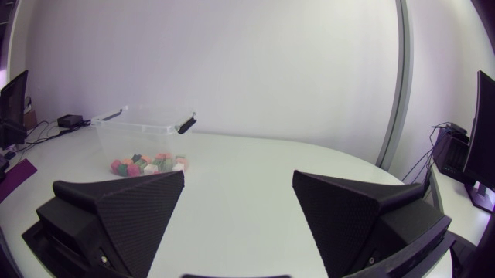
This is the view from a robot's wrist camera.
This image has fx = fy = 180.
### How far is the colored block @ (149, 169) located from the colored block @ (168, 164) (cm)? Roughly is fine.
7 centimeters

